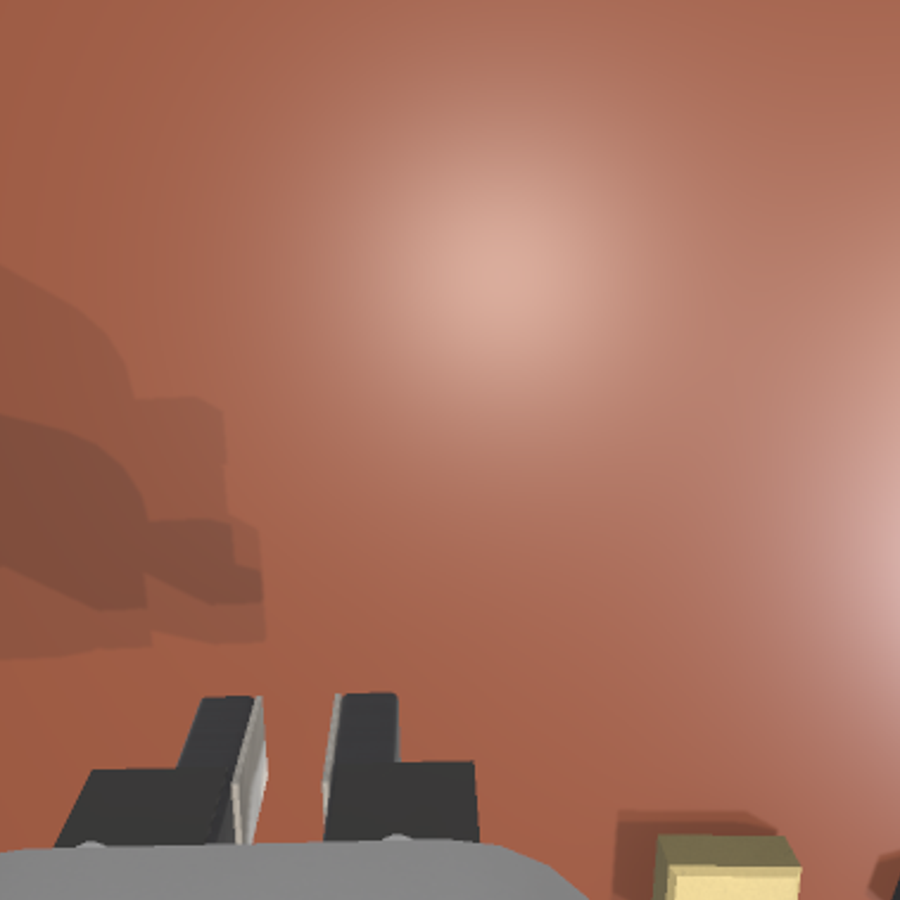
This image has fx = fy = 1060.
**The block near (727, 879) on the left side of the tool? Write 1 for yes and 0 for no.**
0

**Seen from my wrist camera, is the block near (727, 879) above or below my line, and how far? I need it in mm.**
43 down

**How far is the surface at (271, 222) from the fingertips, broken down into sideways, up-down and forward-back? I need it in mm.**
7 left, then 78 up, then 32 forward

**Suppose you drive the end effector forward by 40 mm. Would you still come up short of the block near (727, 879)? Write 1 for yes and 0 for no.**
0

